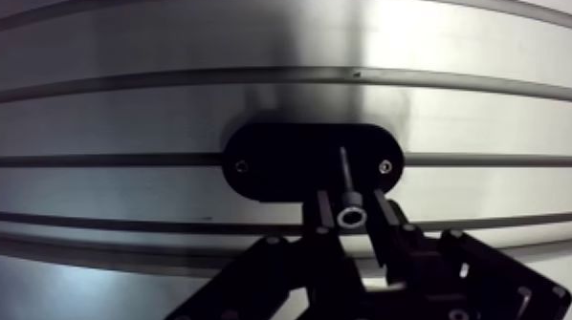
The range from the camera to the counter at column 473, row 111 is 20cm.
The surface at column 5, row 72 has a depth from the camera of 19cm.
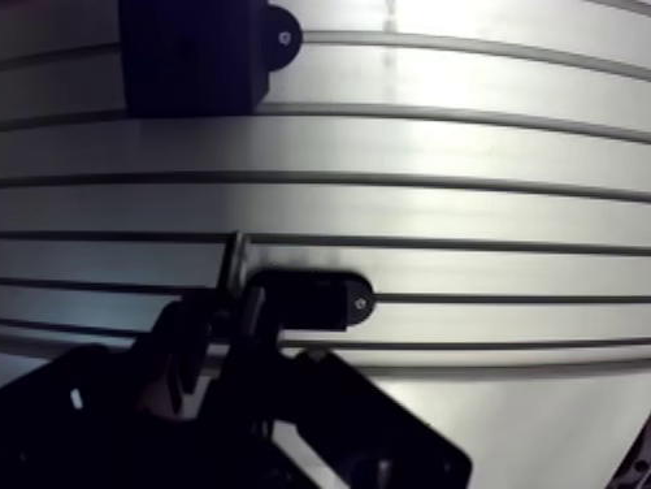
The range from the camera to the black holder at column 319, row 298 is 38cm.
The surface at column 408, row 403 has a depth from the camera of 44cm.
